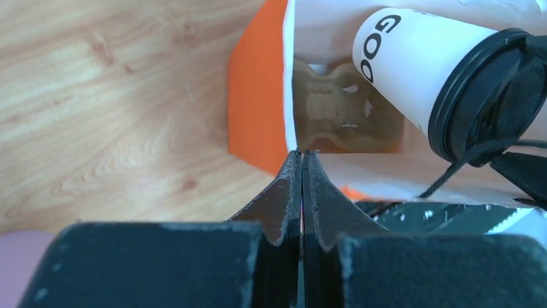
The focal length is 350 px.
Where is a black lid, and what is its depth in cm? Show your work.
Position in the image: (495, 89)
Endpoints: (446, 158), (525, 52)
Apparent size = sqrt((525 - 446)^2 + (158 - 52)^2) = 132 px
Physical size: about 7.3 cm
Depth = focal length * physical size / apparent size = 350 * 7.3 / 132 = 19.4 cm
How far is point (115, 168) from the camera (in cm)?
37.2
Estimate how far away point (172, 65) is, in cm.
38.8
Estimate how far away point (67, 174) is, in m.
0.36
